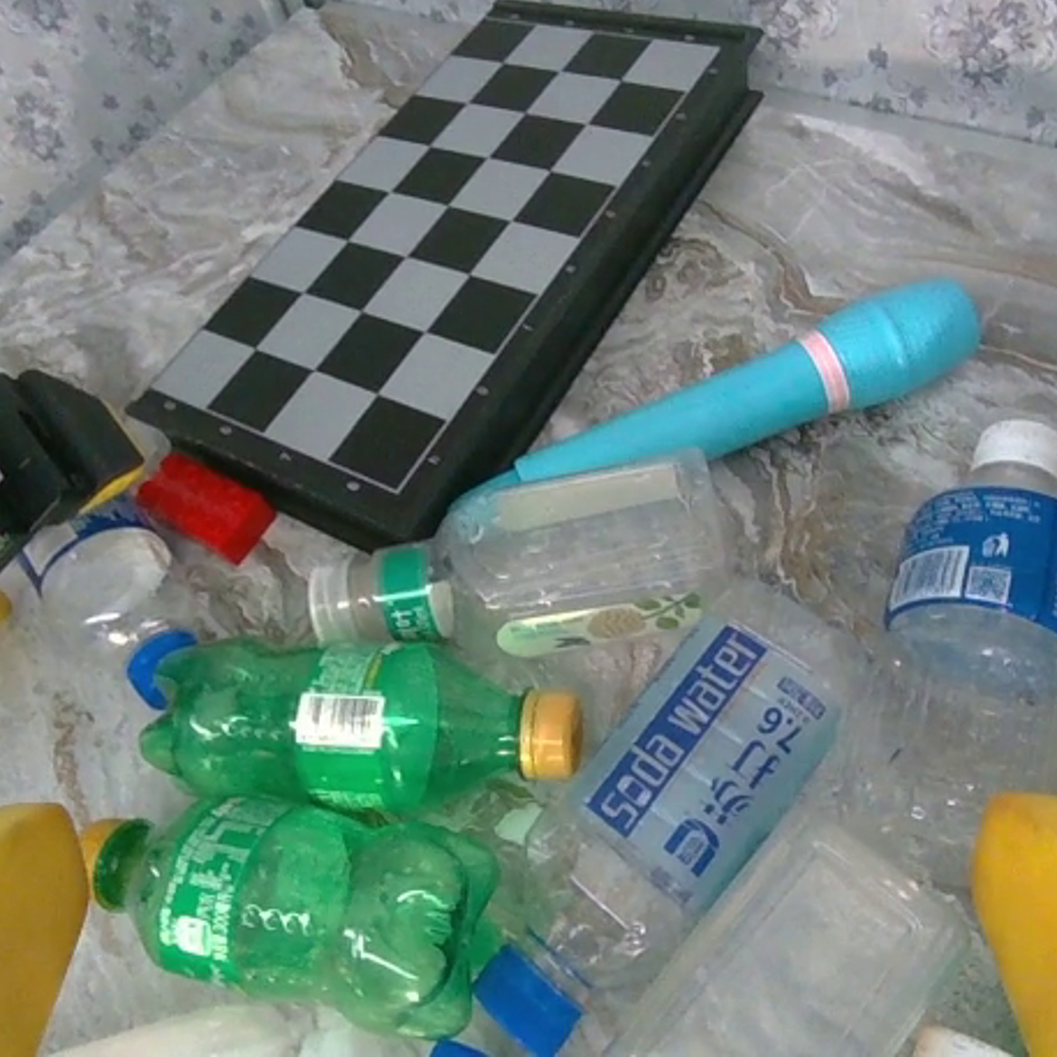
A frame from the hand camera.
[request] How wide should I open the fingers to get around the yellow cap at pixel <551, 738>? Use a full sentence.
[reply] The real-world width of the yellow cap at pixel <551, 738> is close to 2.1 centimetres.
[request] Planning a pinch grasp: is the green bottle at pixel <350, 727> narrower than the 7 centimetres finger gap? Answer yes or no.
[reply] Yes
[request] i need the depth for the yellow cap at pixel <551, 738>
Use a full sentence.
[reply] The camera sees the yellow cap at pixel <551, 738> at a depth of 30.4 centimetres.
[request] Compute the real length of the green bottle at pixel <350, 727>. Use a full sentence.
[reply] At full length, the green bottle at pixel <350, 727> measures close to 15.6 centimetres.
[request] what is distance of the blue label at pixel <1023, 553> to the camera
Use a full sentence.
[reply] The z-distance from the camera to the blue label at pixel <1023, 553> is 28.2 centimetres.
